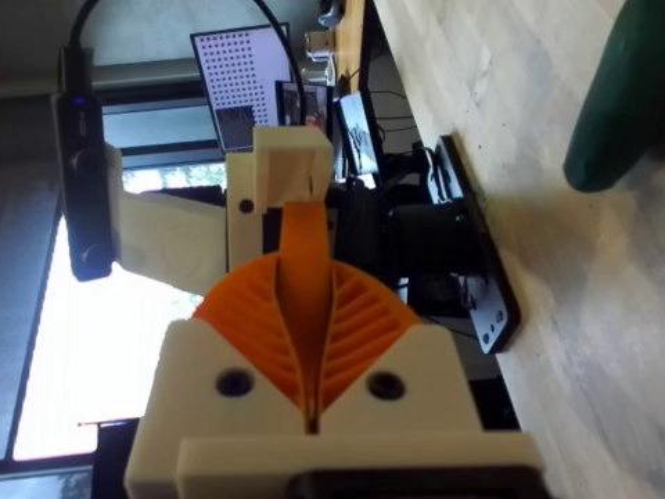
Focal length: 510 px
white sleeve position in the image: Not in view
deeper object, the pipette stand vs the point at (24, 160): No pipette stand in view
